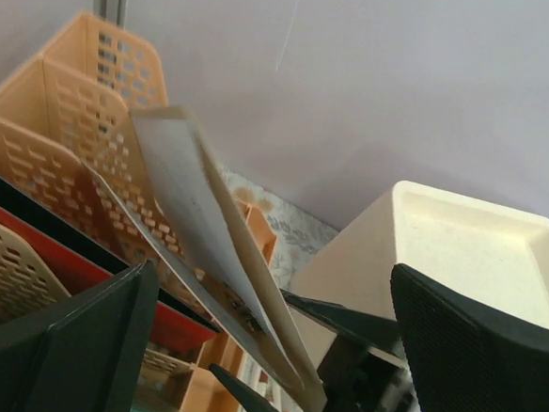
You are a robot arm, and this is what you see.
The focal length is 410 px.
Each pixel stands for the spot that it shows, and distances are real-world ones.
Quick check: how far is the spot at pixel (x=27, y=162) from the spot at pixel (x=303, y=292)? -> approx 40.5cm
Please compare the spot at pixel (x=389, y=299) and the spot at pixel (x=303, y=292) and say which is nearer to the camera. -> That's the spot at pixel (x=389, y=299).
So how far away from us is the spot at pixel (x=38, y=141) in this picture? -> 33.0cm, roughly.
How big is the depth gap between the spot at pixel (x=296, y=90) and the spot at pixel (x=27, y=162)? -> Estimated 20.7cm.
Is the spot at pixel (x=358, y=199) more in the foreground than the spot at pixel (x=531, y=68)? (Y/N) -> N
